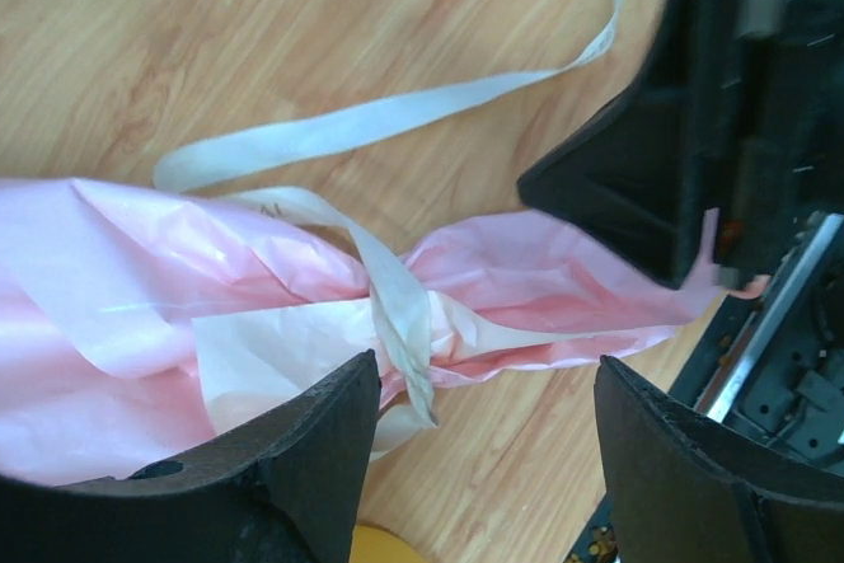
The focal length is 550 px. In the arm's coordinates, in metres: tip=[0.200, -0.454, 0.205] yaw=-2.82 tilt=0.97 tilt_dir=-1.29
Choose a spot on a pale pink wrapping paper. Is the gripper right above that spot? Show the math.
Pale pink wrapping paper: pixel (90, 262)
Where the gripper would land: (468, 357)
Error right in the image ≈ -0.172 m
Error up in the image ≈ 0.040 m
Image right, in the arm's axes = (cos(yaw), sin(yaw)) = (cos(-2.82), sin(-2.82)) = (-0.949, -0.316)
Image up, in the arm's axes = (-sin(yaw), cos(yaw)) = (0.316, -0.949)
Move = error right * image right + error up * image up = -0.172 * (-0.949, -0.316) + 0.040 * (0.316, -0.949) = (0.176, 0.016) m
New position = tip + move = (0.200, -0.454) + (0.176, 0.016) = (0.376, -0.438) m
Length of the move = sqrt(0.176^2 + 0.016^2) = 0.177 m
Lined up (within 0.02 m)? 0.177 >= 0.02, so no
